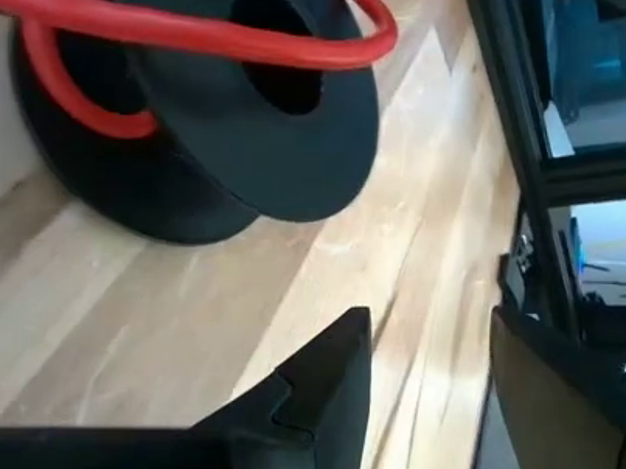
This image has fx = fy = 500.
- quick check: point (274, 125) or point (222, 468) closer to cam?
- point (222, 468)
- Does point (605, 409) lie farther from the camera than point (592, 249)? True or false?
- false
- Distance of point (295, 191) from the lens?
- 10.9 cm
- Depth estimate for point (592, 460), please.
- 5.9 cm
- Camera-to-point (336, 451) range?
- 6.8 cm
- How far is point (605, 409) from point (222, 468)?
- 4.7 cm
- What's the 3D distance point (592, 249) to point (592, 460)?
- 300.0 cm
